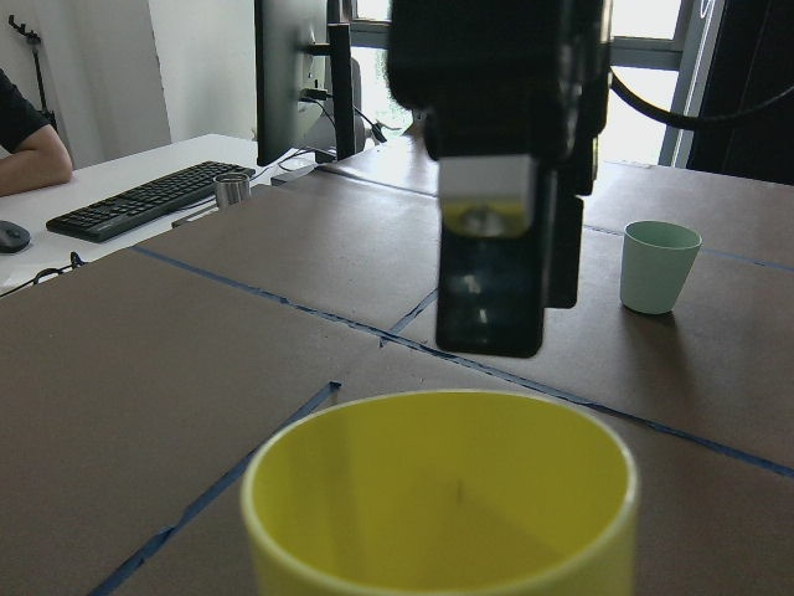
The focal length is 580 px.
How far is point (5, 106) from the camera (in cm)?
116.7
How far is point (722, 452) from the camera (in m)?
0.446
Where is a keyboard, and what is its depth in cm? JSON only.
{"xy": [143, 200], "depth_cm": 111.3}
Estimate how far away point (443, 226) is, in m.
0.148
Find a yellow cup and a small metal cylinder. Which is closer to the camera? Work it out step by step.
Yellow cup: pixel (436, 498), depth ≈ 13.4 cm
Small metal cylinder: pixel (232, 189), depth ≈ 92.7 cm
Depths: 13.4 < 92.7
Closer to the camera: yellow cup
